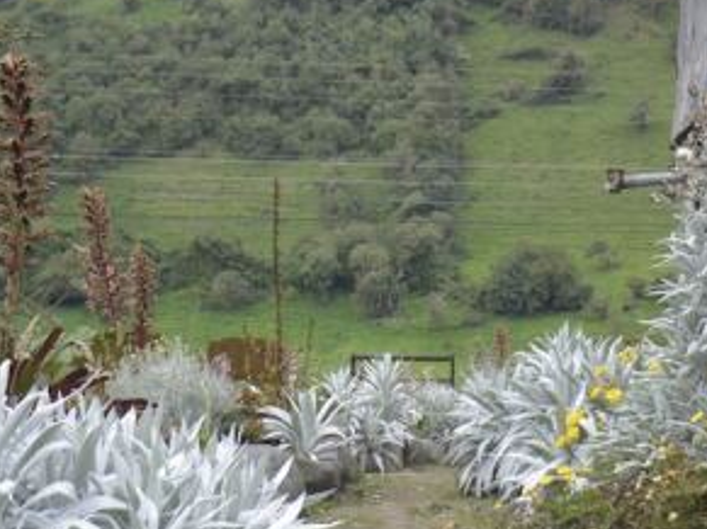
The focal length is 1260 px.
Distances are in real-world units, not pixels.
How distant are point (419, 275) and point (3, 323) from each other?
85.1 feet

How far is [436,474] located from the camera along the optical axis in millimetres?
8662

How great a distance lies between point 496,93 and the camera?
41.0 metres

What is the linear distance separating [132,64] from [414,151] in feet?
32.2

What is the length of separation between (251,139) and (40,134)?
113 feet

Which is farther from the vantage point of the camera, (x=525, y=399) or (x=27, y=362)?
(x=525, y=399)

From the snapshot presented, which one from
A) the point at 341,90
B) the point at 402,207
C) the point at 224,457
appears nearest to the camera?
the point at 224,457

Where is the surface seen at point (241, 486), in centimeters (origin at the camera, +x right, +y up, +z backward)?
(-33, -66, -376)

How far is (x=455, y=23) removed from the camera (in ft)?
148

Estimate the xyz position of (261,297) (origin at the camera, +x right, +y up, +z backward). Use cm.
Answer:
(-213, -77, -2968)

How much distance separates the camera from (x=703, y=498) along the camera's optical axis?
13.5ft

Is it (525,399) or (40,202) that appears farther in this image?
(525,399)

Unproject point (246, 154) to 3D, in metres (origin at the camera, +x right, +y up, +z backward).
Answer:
(-3.27, 3.41, -39.45)

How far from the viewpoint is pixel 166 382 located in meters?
6.82

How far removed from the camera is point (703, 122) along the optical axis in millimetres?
5968

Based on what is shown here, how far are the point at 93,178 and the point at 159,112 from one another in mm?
4291

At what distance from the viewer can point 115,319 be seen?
8157mm

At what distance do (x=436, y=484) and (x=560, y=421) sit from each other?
6.33 feet

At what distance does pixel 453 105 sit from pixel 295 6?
891 cm

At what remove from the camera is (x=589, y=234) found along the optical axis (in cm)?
3323

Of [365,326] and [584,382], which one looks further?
[365,326]

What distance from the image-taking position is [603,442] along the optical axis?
4.92 metres

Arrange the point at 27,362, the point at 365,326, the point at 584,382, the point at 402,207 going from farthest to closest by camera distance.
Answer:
the point at 402,207 → the point at 365,326 → the point at 584,382 → the point at 27,362
